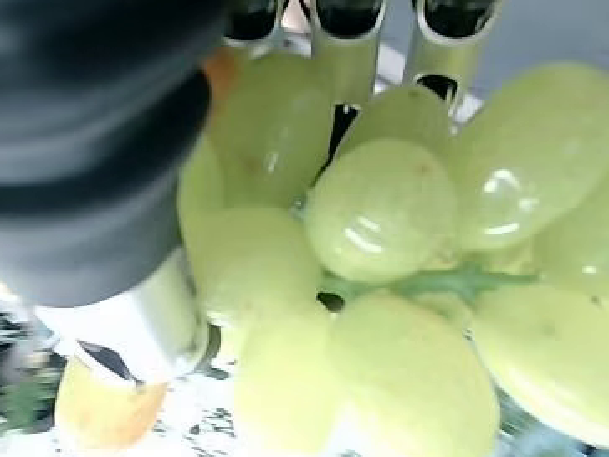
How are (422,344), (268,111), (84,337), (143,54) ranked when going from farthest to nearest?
(268,111) → (422,344) → (84,337) → (143,54)

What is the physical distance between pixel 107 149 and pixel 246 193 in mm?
64

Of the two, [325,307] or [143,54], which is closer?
[143,54]

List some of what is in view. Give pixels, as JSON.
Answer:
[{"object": "grapes", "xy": [455, 268]}]

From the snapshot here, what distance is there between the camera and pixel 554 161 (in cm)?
9.1

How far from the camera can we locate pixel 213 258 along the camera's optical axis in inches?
3.96

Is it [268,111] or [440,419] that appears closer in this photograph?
[440,419]

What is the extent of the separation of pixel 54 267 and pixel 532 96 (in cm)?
8.0

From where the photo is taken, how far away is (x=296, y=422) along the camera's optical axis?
0.330 feet

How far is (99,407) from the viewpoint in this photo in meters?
0.100

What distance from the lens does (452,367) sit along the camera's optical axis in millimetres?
95

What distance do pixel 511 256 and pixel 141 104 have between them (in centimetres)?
7.7

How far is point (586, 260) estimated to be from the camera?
97mm

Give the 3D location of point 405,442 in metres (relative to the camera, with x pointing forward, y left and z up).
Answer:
(0.090, -0.017, -0.037)

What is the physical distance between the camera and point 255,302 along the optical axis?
10.0 centimetres

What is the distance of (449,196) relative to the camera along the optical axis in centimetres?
9.0

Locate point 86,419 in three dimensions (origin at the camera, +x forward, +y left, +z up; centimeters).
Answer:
(10.0, 4.3, -3.8)

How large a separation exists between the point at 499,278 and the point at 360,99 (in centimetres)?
7.0
